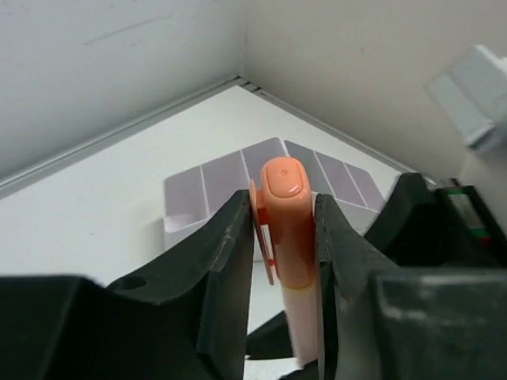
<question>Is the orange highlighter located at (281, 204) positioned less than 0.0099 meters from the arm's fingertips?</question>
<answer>no</answer>
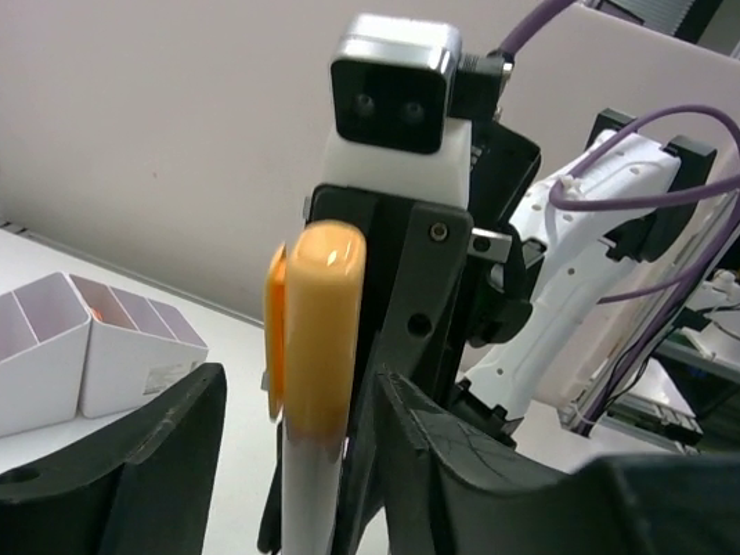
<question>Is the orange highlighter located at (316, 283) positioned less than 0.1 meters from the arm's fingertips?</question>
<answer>yes</answer>
